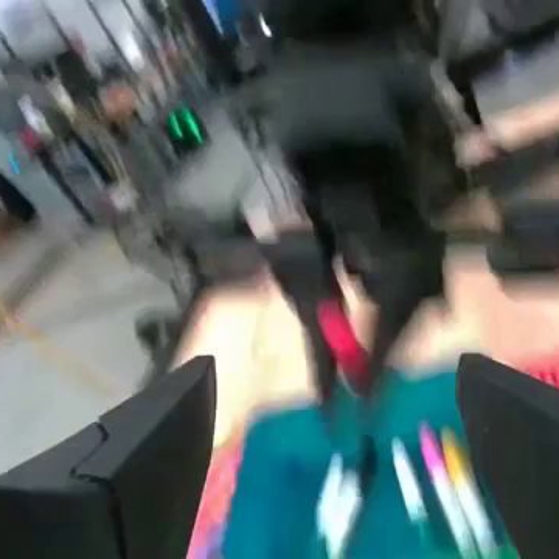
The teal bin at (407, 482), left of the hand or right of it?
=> My answer: right.
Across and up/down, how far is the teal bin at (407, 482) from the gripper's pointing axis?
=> It's 7.4 cm to the right and 19.1 cm down.
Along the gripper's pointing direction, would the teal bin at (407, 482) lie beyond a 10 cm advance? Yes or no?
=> Yes.
